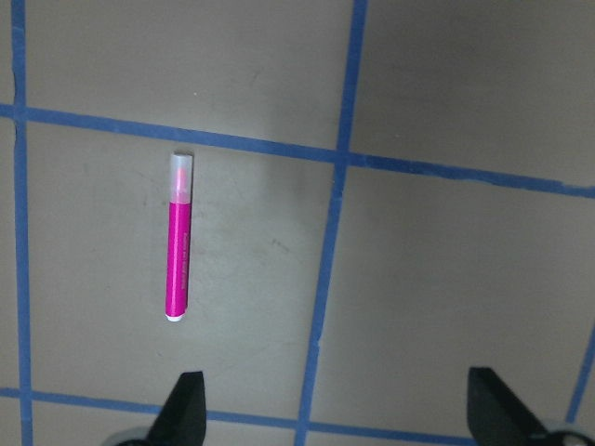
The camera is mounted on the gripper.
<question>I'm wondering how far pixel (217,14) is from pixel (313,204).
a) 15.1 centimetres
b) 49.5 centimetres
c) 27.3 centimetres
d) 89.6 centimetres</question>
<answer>a</answer>
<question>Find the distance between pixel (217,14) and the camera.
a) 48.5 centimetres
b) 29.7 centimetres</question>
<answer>b</answer>
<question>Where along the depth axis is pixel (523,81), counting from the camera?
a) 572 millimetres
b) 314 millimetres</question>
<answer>b</answer>
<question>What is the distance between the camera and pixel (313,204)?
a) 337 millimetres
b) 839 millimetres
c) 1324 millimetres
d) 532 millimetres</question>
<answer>a</answer>
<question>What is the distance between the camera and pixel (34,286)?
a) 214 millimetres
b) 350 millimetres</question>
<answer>b</answer>
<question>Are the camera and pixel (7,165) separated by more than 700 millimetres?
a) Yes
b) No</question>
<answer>b</answer>
